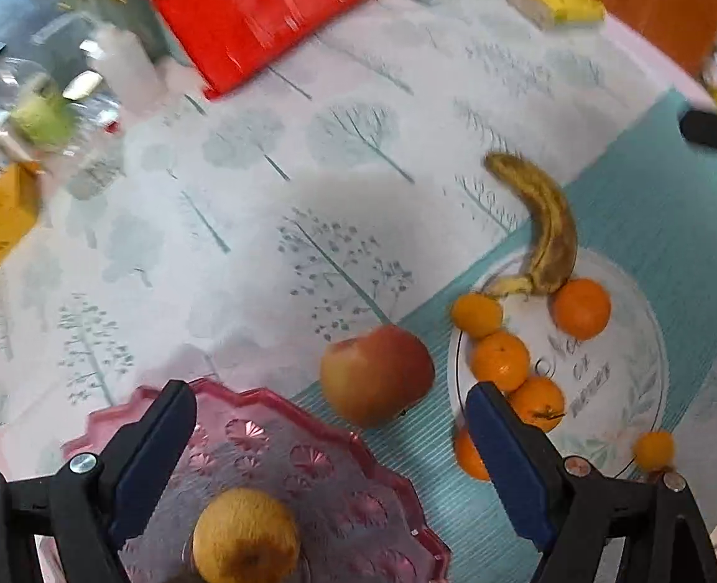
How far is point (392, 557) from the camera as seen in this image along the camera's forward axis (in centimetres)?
18.1

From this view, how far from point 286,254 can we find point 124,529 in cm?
26.0

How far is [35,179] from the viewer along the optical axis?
0.37 meters

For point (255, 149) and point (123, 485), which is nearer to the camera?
point (123, 485)

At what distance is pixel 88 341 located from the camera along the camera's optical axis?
0.29 m

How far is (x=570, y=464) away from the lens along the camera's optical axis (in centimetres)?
7.4

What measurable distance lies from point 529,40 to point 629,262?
33.5cm

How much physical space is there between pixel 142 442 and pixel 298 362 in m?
0.20

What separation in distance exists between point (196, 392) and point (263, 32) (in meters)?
0.38

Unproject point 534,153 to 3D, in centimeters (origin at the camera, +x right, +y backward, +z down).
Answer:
(17.4, -32.9, -13.3)

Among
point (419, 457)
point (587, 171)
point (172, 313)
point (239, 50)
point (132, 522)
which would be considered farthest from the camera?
point (239, 50)

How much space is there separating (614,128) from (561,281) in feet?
0.80

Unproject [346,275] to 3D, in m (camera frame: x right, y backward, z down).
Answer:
(-0.009, -0.295, -0.012)

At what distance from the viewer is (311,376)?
0.879 ft

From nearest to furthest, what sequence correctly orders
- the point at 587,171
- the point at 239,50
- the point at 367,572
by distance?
1. the point at 367,572
2. the point at 587,171
3. the point at 239,50

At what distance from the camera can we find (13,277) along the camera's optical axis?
12.67 inches

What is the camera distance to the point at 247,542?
0.17 m

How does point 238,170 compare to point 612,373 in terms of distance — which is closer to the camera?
point 612,373

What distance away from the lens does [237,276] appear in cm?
30.1

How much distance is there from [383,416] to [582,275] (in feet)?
0.68

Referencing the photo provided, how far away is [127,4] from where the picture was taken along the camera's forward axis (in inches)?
13.65

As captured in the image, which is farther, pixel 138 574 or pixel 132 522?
pixel 138 574

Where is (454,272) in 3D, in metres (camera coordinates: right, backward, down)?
(0.075, -0.291, -0.014)
